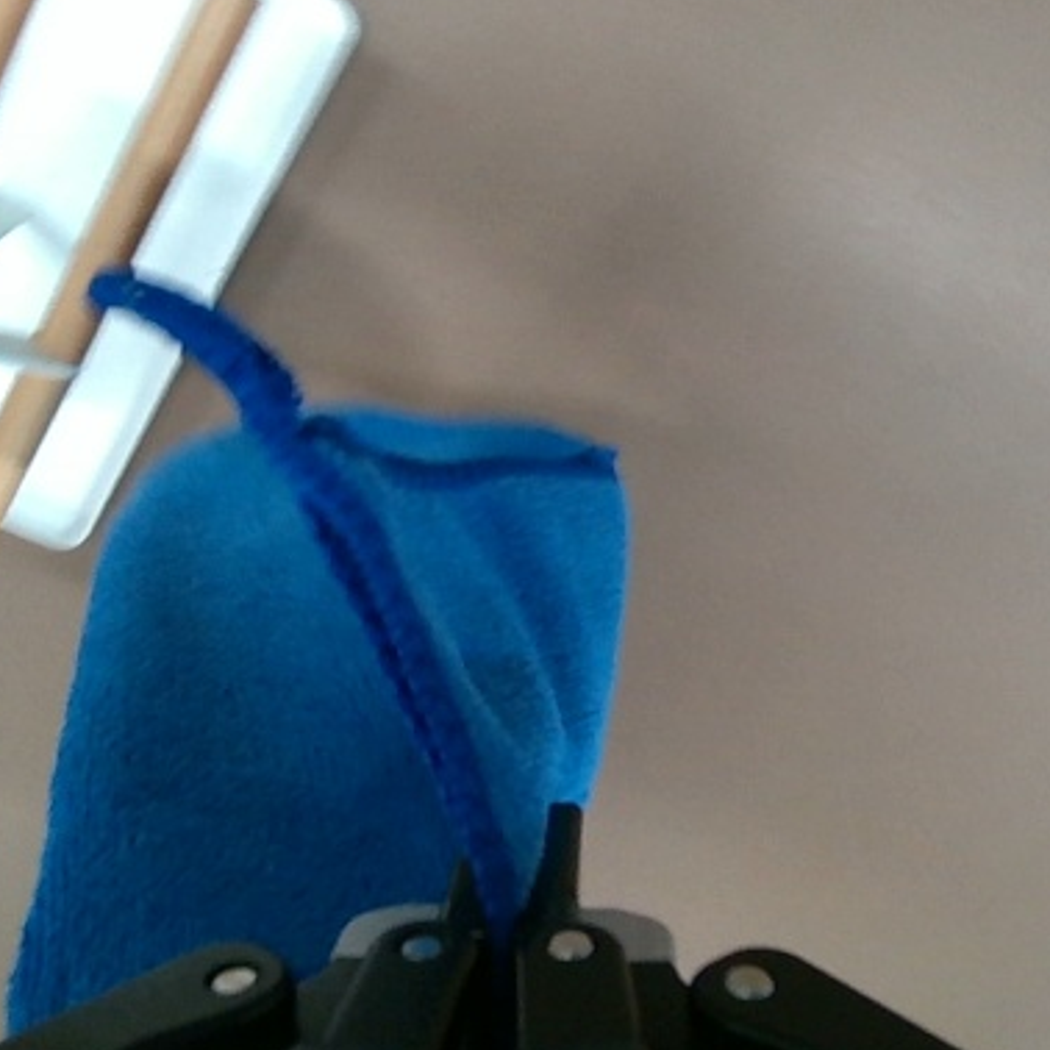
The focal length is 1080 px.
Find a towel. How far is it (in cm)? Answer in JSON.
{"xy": [348, 656], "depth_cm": 18.1}
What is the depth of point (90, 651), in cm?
18.3
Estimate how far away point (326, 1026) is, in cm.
10.3
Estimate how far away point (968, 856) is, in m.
0.62
